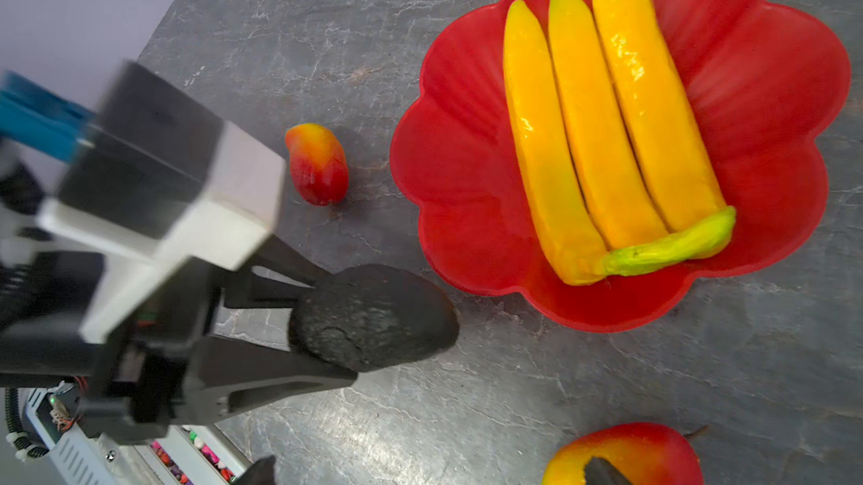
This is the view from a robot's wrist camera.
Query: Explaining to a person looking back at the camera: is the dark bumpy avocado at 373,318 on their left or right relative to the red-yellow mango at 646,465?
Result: Right.
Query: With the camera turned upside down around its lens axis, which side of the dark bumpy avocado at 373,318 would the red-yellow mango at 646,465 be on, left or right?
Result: Left.
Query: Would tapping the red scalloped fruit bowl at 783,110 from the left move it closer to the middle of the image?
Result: No.
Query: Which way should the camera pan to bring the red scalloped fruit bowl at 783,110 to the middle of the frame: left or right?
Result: Right.
